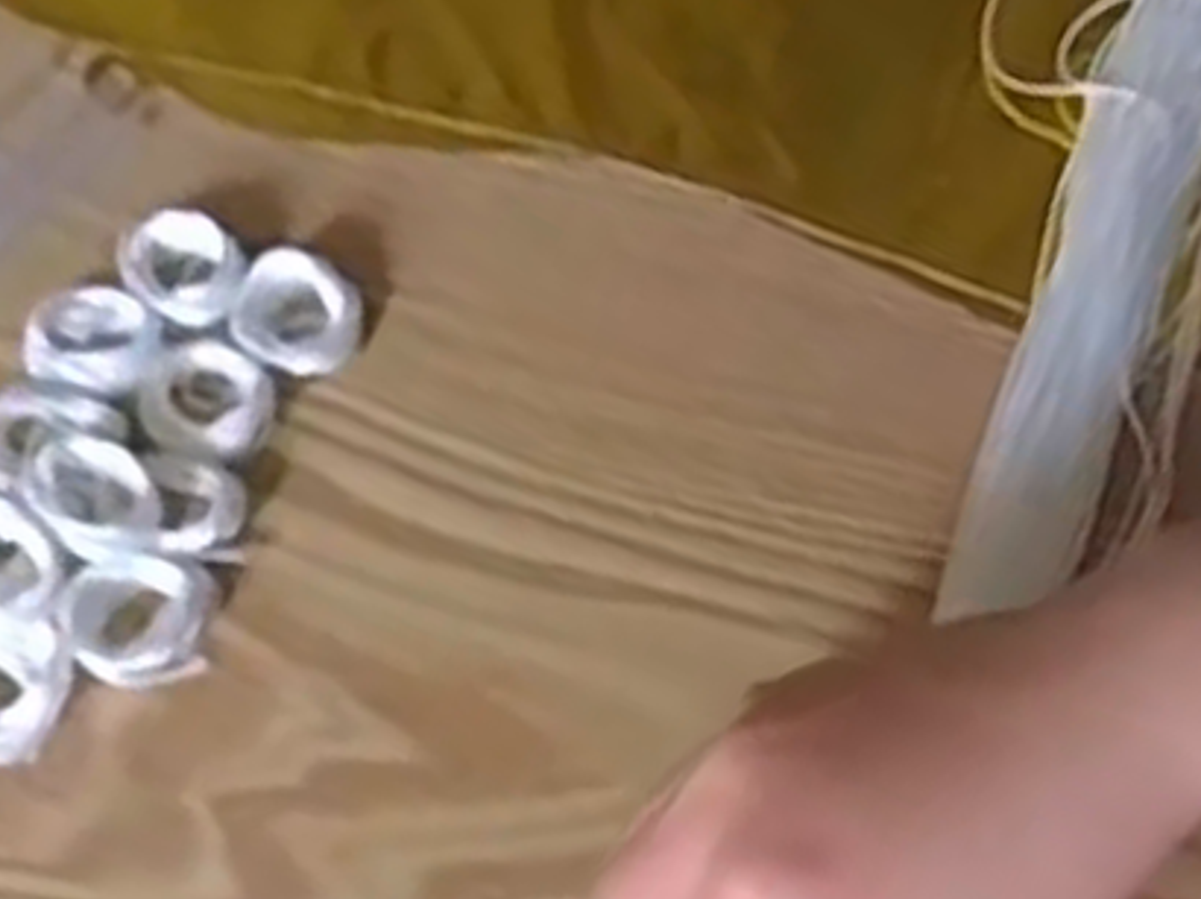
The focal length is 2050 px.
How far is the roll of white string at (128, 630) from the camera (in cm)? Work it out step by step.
Opposite edges: (57, 608), (214, 607)
Physical size ≈ 3.1 cm
Size in pixels = √((214 - 57)² + (608 - 607)²) = 157 px
Distance from the camera = focal length × physical size / size in pixels = 2050 × 3.1 / 157 = 40.5 cm
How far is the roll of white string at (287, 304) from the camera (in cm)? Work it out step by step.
Opposite edges: (238, 286), (360, 343)
Physical size ≈ 2.9 cm
Size in pixels = √((360 - 238)² + (343 - 286)²) = 135 px
Distance from the camera = focal length × physical size / size in pixels = 2050 × 2.9 / 135 = 44.0 cm
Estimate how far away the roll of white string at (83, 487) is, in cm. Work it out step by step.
Opposite edges: (23, 498), (160, 498)
Physical size ≈ 2.8 cm
Size in pixels = 160 - 23 = 137 px
Distance from the camera = focal length × physical size / size in pixels = 2050 × 2.8 / 137 = 41.9 cm
